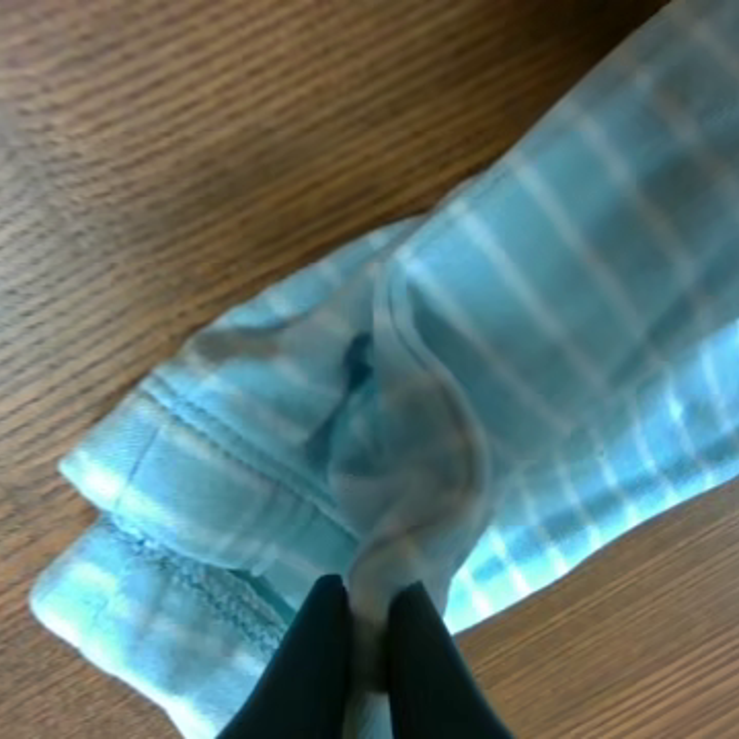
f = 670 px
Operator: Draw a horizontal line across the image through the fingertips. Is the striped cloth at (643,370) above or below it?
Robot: Above.
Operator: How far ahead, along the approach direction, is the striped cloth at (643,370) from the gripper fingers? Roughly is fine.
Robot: About 6 cm.
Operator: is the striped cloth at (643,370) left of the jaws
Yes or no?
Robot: No.
